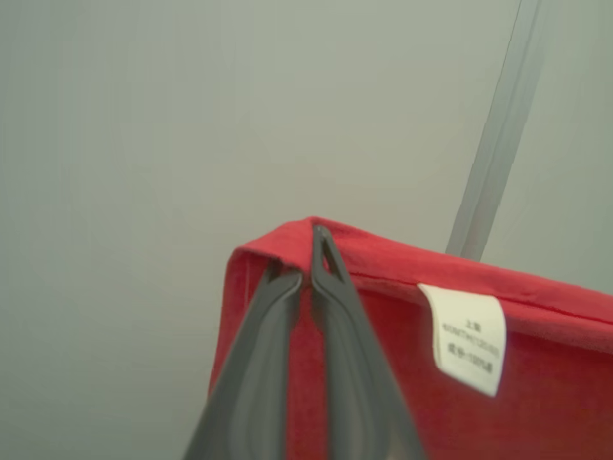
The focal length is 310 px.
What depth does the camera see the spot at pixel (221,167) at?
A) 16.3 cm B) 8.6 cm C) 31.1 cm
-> C
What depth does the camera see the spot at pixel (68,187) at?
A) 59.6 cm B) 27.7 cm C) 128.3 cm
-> B
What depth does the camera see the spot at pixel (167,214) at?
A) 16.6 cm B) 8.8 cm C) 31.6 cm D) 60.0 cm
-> C
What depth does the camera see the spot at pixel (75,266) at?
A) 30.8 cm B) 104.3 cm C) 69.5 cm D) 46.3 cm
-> A
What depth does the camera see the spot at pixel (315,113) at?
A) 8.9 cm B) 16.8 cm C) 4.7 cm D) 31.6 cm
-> D
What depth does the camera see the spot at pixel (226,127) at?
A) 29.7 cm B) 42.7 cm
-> A
